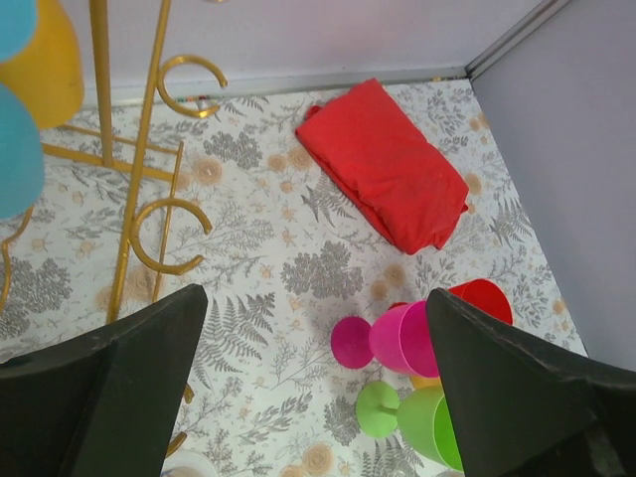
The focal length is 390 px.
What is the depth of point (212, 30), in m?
0.485
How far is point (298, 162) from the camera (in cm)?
60.2
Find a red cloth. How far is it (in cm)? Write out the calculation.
Position in the image: (361, 138)
Edge pixels: (330, 102), (448, 237)
Apparent size = √((448 − 330)² + (237 − 102)²) = 179 px
True size ≈ 30.5 cm
Distance = focal length × true size / apparent size = 390 × 30.5 / 179 = 66.5 cm
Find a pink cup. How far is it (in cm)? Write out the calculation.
Position in the image: (392, 337)
Edge pixels: (394, 308), (407, 374)
Apparent size = √((407 − 394)² + (374 − 308)²) = 67 px
True size ≈ 7.2 cm
Distance = focal length × true size / apparent size = 390 × 7.2 / 67 = 41.9 cm
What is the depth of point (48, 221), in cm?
44.1
